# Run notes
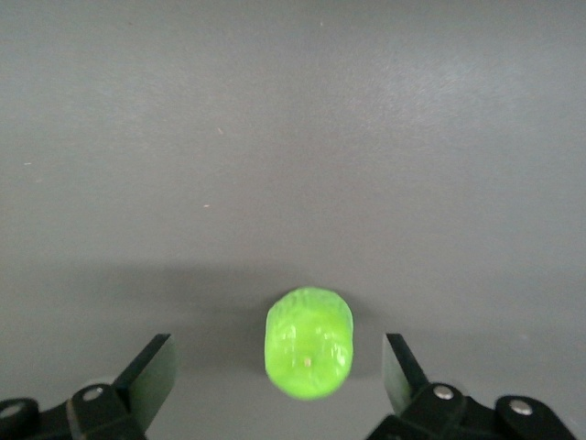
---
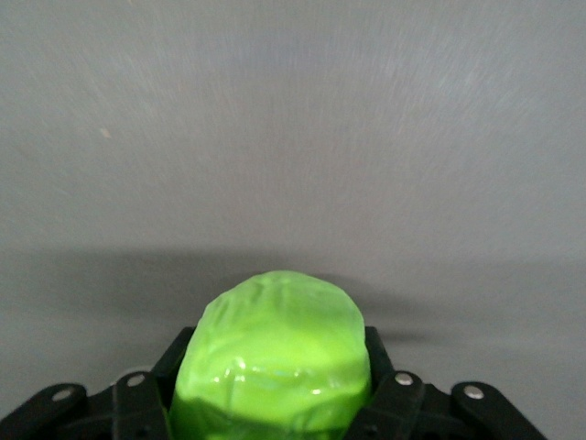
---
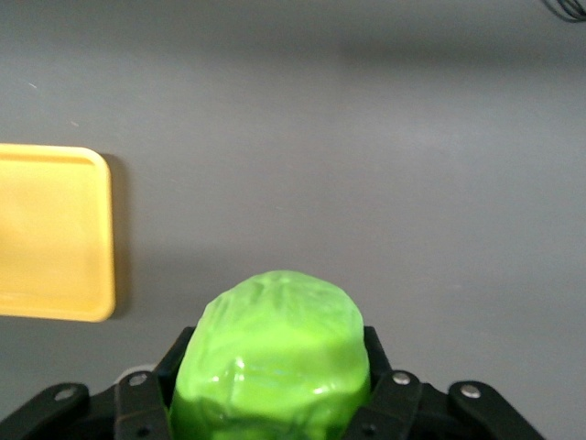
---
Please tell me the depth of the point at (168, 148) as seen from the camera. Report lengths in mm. The depth of the point at (168, 148) is 527 millimeters.
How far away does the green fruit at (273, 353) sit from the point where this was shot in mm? Measured from the camera, the green fruit at (273, 353) is 109 millimeters away.
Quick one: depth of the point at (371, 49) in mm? The camera sees the point at (371, 49) at a depth of 491 millimeters.
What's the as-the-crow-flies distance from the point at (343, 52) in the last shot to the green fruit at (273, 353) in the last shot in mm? The point at (343, 52) in the last shot and the green fruit at (273, 353) in the last shot sit about 480 millimeters from each other.
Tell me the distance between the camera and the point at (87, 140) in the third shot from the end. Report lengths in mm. The depth of the point at (87, 140) in the third shot from the end is 300 millimeters.
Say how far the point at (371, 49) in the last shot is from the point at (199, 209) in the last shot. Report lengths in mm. The point at (371, 49) in the last shot and the point at (199, 209) in the last shot are 338 millimeters apart.
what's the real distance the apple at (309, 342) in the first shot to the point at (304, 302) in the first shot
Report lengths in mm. From the apple at (309, 342) in the first shot to the point at (304, 302) in the first shot it is 30 millimeters.
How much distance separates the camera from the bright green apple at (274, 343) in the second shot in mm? The depth of the bright green apple at (274, 343) in the second shot is 110 millimeters.
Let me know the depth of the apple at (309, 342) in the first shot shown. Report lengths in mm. From the lens, the apple at (309, 342) in the first shot shown is about 241 millimeters away.
